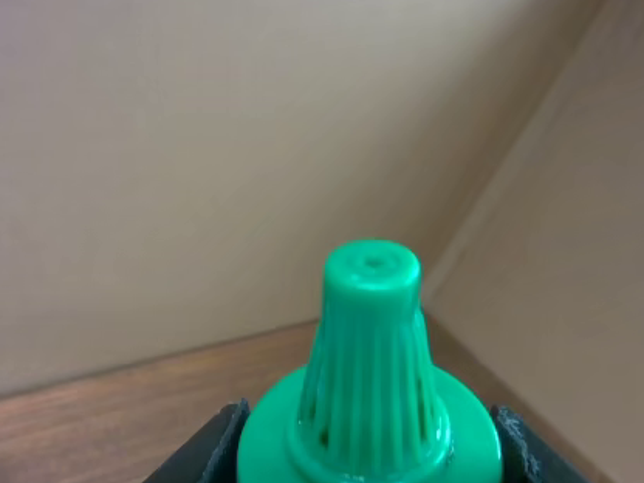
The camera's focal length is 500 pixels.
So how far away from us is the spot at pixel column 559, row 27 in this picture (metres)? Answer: 0.573 meters.
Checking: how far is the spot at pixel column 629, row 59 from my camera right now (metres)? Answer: 0.568 meters.
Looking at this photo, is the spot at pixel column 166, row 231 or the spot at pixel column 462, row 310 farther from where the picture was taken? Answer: The spot at pixel column 462, row 310.
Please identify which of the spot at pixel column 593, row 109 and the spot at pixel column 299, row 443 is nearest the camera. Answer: The spot at pixel column 299, row 443.
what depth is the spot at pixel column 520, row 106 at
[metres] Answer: 0.633 meters.
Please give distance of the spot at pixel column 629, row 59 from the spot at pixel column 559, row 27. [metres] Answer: 0.093 meters.
